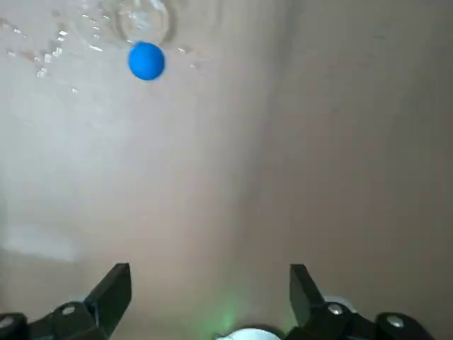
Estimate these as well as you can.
Across and up/down, how far is the blue bulb at (146, 59) from where the TCP is pointing, in centimeters? Use a full sentence.
Answer:
In the plane at right angles to the fingers, the tool must move to align with the blue bulb at (146, 59) by 6.6 cm to the left and 14.5 cm up.
The blue bulb at (146, 59) — how far ahead of the fingertips along the approach axis, in centimeters? Use a full sentence.
Answer:
Depth-wise, along the approach, the blue bulb at (146, 59) lies in front of the fingers by 11.2 cm.
